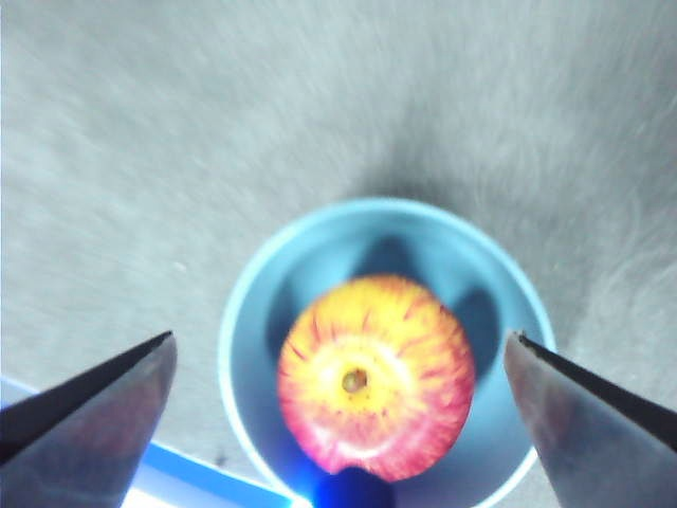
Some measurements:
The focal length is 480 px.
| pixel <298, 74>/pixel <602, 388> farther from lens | Pixel <298, 74> |
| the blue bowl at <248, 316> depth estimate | 7.4 inches |
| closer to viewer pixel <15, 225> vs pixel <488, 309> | Pixel <488, 309> |
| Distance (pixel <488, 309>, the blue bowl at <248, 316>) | 3.9 inches |
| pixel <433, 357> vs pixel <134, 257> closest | Pixel <433, 357> |
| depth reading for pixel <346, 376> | 6.5 inches |
